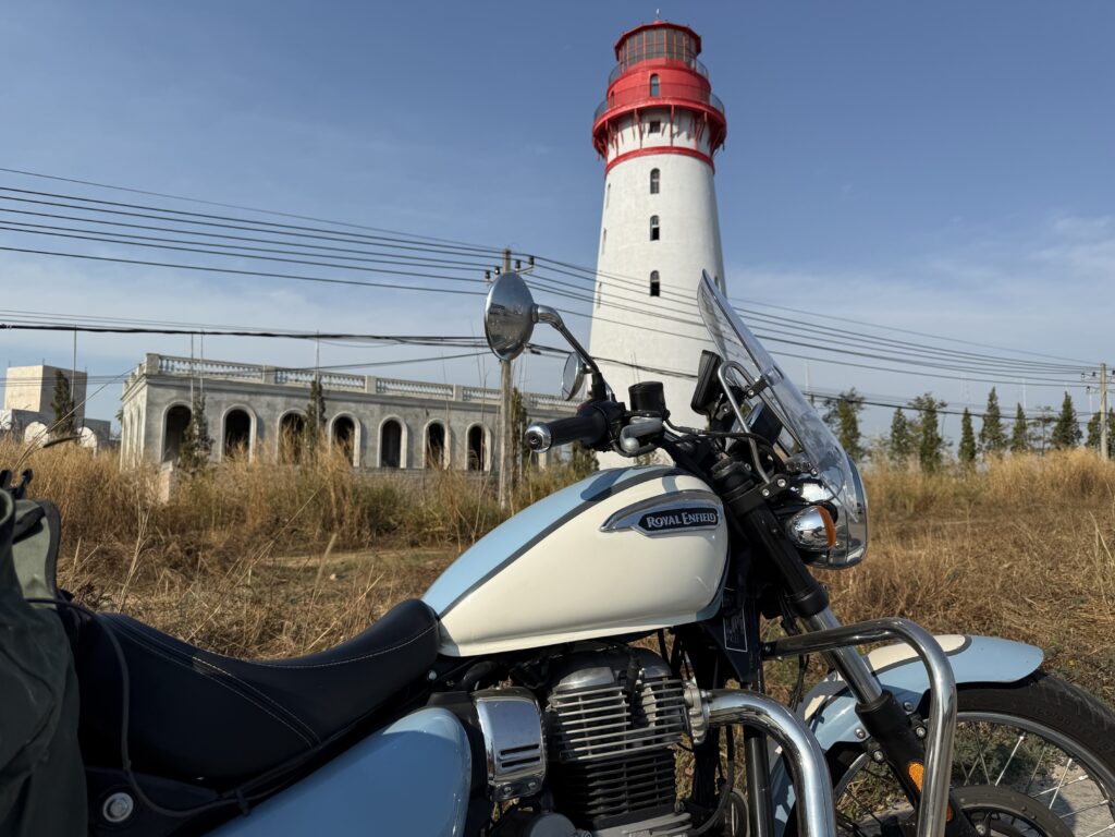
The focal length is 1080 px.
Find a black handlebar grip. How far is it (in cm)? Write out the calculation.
Pixel: (567, 431)
Endpoints: (526, 439), (607, 423)
Size in pixels = √((607 - 526)² + (439 - 423)²) = 83 px
Physical size ≈ 13.3 cm
Distance from the camera = focal length × physical size / size in pixels = 1080 × 13.3 / 83 = 173.1 cm
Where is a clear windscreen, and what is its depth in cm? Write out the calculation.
Pixel: (789, 413)
Endpoints: (700, 281), (866, 547)
Size in pixels = √((866 - 700)² + (547 - 281)²) = 314 px
Physical size ≈ 55.8 cm
Distance from the camera = focal length × physical size / size in pixels = 1080 × 55.8 / 314 = 191.9 cm
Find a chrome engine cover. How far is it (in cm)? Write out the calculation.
Pixel: (512, 741)
Endpoints: (502, 689), (521, 796)
Size in pixels = √((521 - 502)² + (796 - 689)²) = 109 px
Physical size ≈ 16.2 cm
Distance from the camera = focal length × physical size / size in pixels = 1080 × 16.2 / 109 = 160.5 cm
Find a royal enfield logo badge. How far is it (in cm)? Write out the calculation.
Pixel: (679, 519)
Endpoints: (638, 523), (719, 516)
Size in pixels = √((719 - 638)² + (523 - 516)²) = 81 px
Physical size ≈ 13.1 cm
Distance from the camera = focal length × physical size / size in pixels = 1080 × 13.1 / 81 = 174.7 cm
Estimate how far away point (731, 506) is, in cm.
181.6
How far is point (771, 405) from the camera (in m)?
1.921
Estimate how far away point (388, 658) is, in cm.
161.3
